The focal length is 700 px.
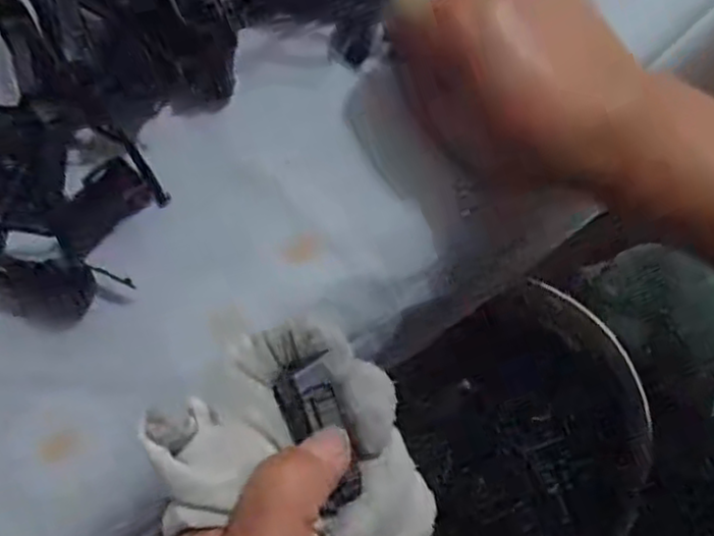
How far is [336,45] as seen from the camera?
0.36 meters

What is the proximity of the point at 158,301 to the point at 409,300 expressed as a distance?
111 mm

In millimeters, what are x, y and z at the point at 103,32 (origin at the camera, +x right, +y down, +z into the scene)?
(-108, -100, 365)

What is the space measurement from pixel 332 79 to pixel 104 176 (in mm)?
112

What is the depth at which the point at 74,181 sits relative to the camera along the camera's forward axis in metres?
0.36

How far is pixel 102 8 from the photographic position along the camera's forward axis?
1.201ft

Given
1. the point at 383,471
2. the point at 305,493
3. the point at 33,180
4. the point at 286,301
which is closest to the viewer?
the point at 305,493

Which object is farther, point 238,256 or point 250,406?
point 238,256

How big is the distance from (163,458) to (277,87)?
20.3cm

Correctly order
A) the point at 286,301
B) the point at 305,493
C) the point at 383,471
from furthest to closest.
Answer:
the point at 286,301 → the point at 383,471 → the point at 305,493

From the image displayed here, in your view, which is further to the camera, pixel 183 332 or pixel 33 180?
pixel 33 180

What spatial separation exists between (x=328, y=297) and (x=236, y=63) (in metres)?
0.12

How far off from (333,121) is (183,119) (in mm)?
69

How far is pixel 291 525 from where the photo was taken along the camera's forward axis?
196mm

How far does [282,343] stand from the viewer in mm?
237

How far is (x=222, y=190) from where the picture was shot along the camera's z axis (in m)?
0.35

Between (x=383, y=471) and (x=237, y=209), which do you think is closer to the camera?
(x=383, y=471)

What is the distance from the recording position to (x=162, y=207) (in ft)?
1.15

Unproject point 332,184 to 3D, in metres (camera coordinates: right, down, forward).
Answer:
(-0.009, -0.035, 0.339)

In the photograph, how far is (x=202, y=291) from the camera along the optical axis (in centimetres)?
33.2

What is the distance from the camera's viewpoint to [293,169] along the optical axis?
1.135ft

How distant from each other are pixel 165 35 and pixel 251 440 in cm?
21.9

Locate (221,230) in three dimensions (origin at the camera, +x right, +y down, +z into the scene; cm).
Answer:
(-5.8, -1.3, 34.1)
